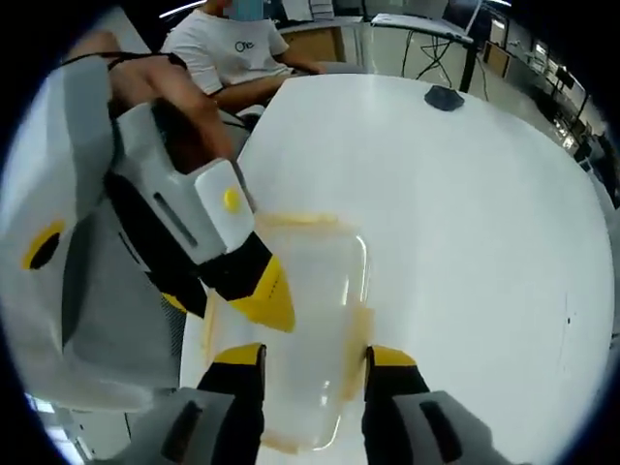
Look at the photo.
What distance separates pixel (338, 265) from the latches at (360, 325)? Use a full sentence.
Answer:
The distance of pixel (338, 265) from the latches at (360, 325) is about 6.4 centimeters.
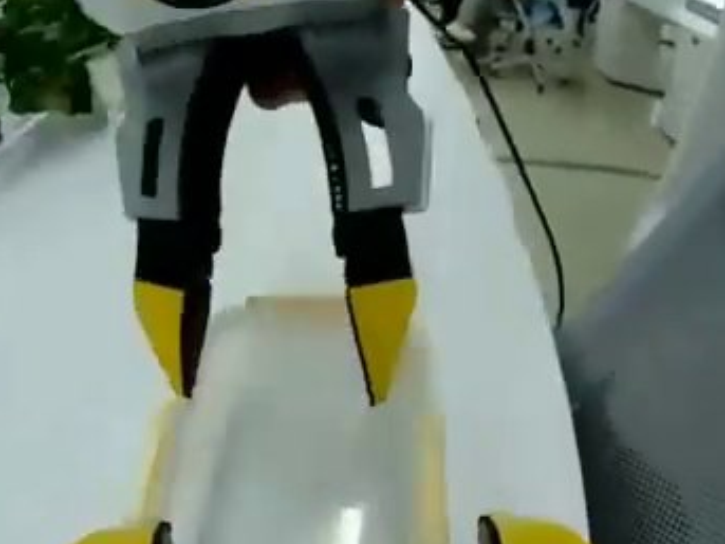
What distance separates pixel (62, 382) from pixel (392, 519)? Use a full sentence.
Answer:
The distance of pixel (62, 382) from pixel (392, 519) is about 23.8 centimeters.
